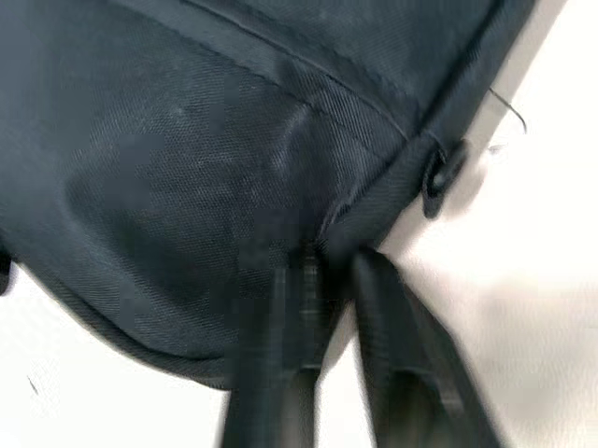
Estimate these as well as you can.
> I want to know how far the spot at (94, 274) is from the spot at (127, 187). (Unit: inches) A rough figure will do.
Approximately 1 inch.
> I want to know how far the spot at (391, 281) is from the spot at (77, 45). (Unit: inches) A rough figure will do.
Approximately 5 inches.
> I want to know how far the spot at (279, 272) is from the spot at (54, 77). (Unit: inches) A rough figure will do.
Approximately 4 inches.
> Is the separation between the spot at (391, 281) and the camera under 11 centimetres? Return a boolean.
true
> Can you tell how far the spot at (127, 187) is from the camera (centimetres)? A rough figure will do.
That's 10 centimetres.
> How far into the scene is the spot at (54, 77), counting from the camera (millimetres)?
About 116 millimetres.
